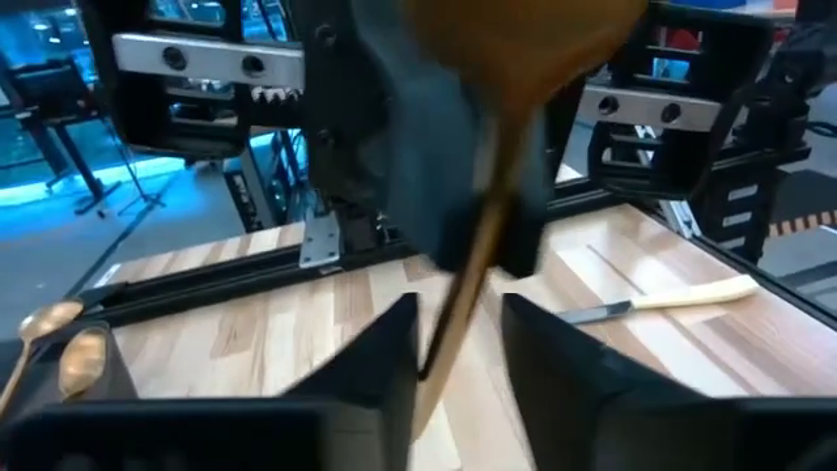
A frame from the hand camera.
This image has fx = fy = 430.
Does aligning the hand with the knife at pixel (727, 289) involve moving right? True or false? True
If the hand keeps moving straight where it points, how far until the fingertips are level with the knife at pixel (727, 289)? 25.4 cm
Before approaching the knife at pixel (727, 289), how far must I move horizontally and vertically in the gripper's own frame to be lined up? Right: 27.2 cm and down: 12.1 cm
